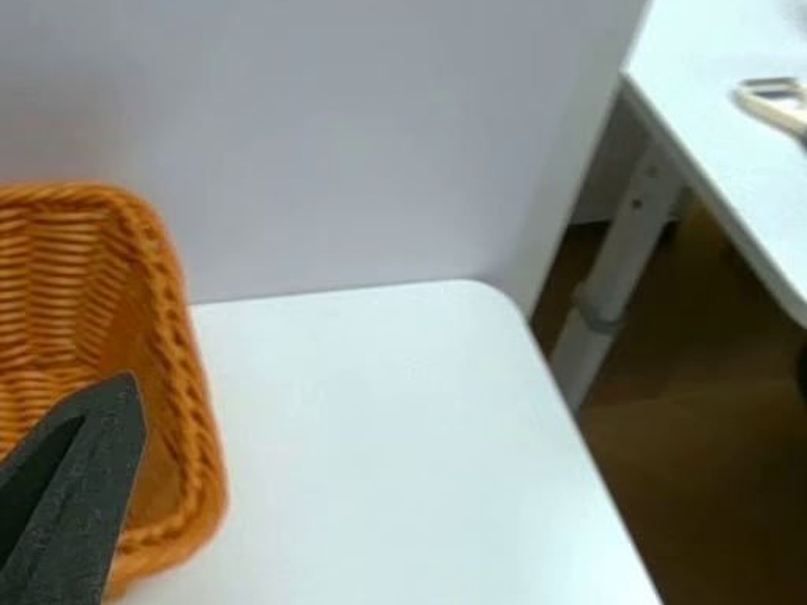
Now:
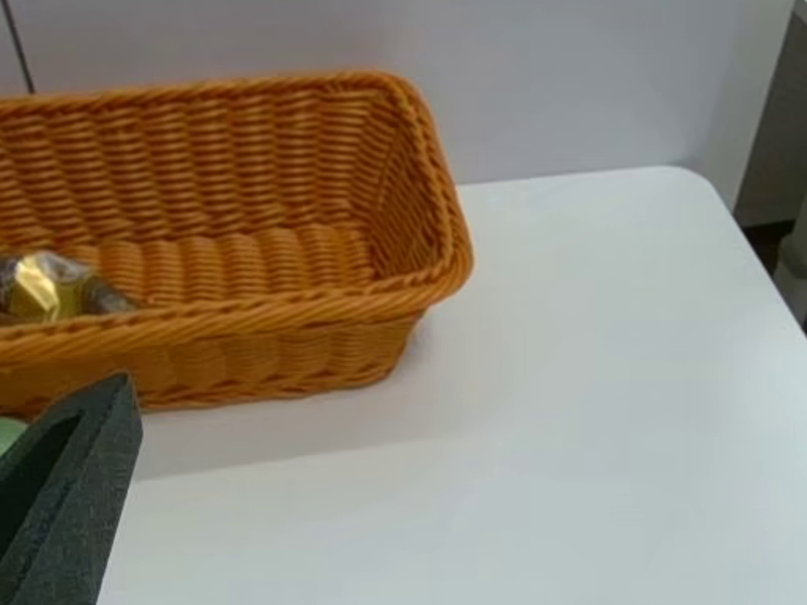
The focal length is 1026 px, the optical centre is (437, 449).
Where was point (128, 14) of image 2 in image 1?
out of view
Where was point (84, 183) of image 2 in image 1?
out of view
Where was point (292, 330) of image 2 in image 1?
out of view
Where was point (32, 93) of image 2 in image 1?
out of view
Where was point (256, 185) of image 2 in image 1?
out of view
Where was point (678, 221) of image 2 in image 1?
[477, 357]
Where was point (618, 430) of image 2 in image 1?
out of view
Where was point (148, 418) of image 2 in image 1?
out of view
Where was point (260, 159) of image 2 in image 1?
out of view
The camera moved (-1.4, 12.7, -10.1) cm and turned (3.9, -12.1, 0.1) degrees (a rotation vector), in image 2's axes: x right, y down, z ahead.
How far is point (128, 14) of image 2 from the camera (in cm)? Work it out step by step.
Match in image 1: out of view, so can't triangulate
Depth ~ 52.5 cm
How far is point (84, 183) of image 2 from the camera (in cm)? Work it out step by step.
Match in image 1: out of view, so can't triangulate
Depth ~ 56.9 cm
